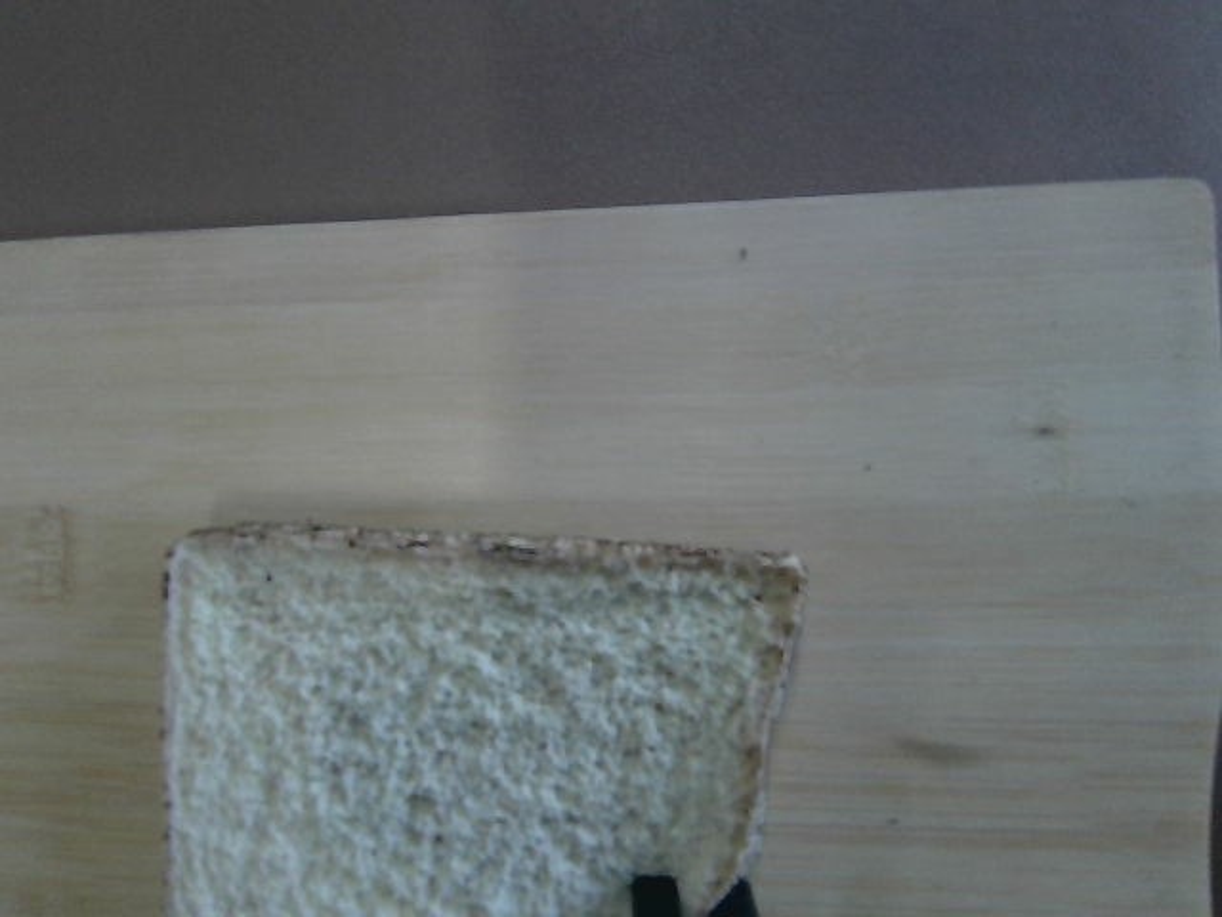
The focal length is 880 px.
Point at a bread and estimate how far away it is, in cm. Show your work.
Pixel: (422, 725)
Edge pixels: (167, 721), (768, 721)
Span in the image = 768 - 167 = 601 px
Real span ~ 10.8 cm
Depth = focal length * real span / span in the image = 880 * 10.8 / 601 = 15.8 cm
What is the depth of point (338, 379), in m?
0.171
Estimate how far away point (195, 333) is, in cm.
17.6
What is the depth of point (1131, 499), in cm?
15.3
